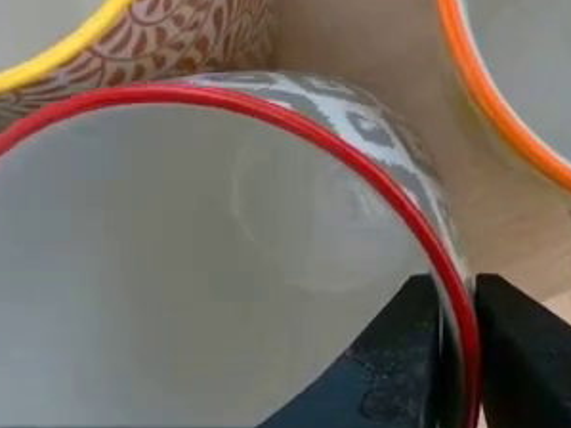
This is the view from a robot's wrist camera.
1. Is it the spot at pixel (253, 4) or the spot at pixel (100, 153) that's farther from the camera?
the spot at pixel (253, 4)
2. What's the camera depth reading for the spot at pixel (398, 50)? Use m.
0.207 m
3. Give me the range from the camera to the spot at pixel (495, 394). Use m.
0.088 m
